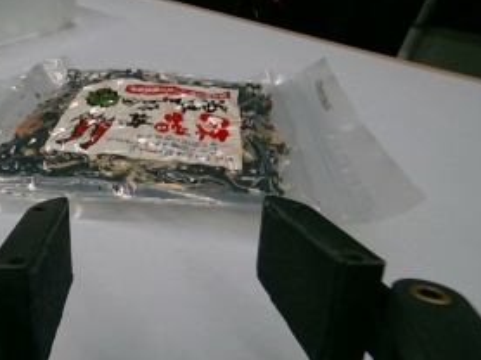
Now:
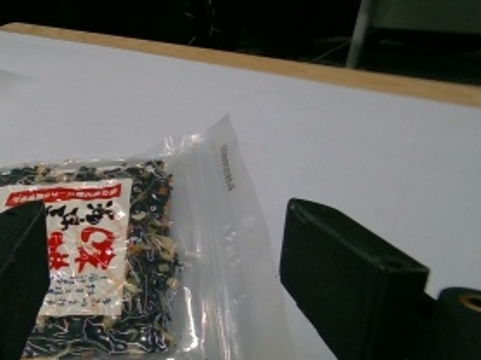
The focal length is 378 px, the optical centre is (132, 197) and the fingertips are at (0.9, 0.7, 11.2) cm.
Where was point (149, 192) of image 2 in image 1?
[254, 101]
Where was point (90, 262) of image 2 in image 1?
[209, 135]
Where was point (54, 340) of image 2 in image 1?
[187, 176]
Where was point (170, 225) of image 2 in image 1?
[274, 125]
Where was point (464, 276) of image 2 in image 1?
out of view
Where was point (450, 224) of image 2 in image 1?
out of view
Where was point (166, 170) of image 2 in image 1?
[265, 91]
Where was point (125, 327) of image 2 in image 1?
[246, 177]
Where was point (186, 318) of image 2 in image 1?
[298, 179]
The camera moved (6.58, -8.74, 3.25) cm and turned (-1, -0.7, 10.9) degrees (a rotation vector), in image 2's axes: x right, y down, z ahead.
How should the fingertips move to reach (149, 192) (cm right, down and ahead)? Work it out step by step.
Same point in image 1: (254, 101)
Lens distortion: small
Without the rotation = (254, 101) rotated by (1, 0.7, -10.9) degrees = (239, 72)
Parallax in y = 72 − 192 = -120 px
Pixels from centre = 72 − 197 = -125 px
Depth = (focal length × move down − pixels from centre × move ahead) / parallax = (378 × (-8.74) − (-125) × 3.25) / (-120) = (-3303.72 − (-406.25)) / (-120) = -2897.47 / (-120) = 24.1 cm
Right of the camera = (x − centre x) × depth / focal length = (149 − 132) × 24.1 / 378 = 1.1 cm
Down from the camera = (y − centre y) × depth / focal length = (192 − 197) × 24.1 / 378 = -0.3 cm
From the fingertips = (right, down, depth) − fingertips = (1.1, -0.3, 24.1) − (0.9, 0.7, 11.2) = (0.2, -1.0, 12.9) cm
Between the fingers? no
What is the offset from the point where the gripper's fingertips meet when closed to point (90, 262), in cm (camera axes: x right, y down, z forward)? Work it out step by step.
Same point in image 1: (209, 135)
Lens distortion: small
Without the rotation = (209, 135) rotated by (1, 0.7, -10.9) degrees = (200, 114)
Parallax in y = 114 − 262 = -148 px
Pixels from centre = 114 − 197 = -83 px
Depth = (focal length × move down − pixels from centre × move ahead) / parallax = (378 × (-8.74) − (-83) × 3.25) / (-148) = (-3303.72 − (-269.75)) / (-148) = -3033.97 / (-148) = 20.5 cm
Right of the camera = (x − centre x) × depth / focal length = (90 − 132) × 20.5 / 378 = -2.3 cm
Down from the camera = (y − centre y) × depth / focal length = (262 − 197) × 20.5 / 378 = 3.5 cm
From the fingertips = (right, down, depth) − fingertips = (-2.3, 3.5, 20.5) − (0.9, 0.7, 11.2) = (-3.2, 2.8, 9.3) cm
Between the fingers? no
